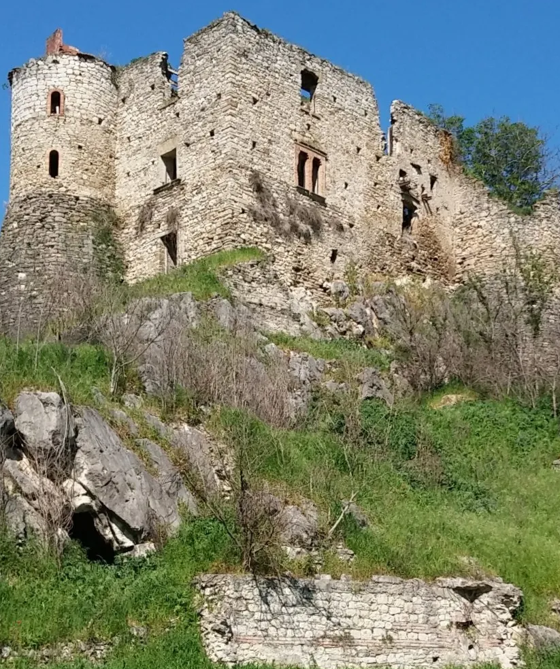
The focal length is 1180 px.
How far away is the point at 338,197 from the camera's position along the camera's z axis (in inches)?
1179

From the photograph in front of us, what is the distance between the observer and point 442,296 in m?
31.0

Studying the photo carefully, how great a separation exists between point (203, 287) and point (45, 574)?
1012 cm

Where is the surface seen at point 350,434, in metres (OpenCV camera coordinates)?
(1.31, 1.85, 21.81)

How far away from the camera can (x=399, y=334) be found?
28075 millimetres

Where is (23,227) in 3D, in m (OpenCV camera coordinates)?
(-6.23, -2.59, 28.74)

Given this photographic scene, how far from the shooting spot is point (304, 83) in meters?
30.4

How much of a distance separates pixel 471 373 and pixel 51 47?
1400cm

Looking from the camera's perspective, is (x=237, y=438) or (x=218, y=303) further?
(x=218, y=303)

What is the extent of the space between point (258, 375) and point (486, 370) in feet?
23.0

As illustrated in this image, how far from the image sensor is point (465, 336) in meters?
28.1

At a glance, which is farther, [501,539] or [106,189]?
[106,189]

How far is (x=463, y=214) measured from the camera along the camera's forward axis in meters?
33.4

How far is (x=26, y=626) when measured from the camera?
15.0 m

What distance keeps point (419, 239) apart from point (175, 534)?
16711mm

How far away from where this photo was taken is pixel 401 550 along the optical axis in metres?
18.1

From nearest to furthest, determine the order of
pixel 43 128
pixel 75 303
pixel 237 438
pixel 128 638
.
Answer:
pixel 128 638
pixel 237 438
pixel 75 303
pixel 43 128

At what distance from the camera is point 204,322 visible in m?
23.5

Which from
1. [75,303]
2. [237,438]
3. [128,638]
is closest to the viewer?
[128,638]

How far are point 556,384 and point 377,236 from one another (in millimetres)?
7128

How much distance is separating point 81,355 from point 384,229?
12.6 meters

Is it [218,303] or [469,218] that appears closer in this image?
[218,303]

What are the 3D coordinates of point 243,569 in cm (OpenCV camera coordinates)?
(-51, 333, 1668)
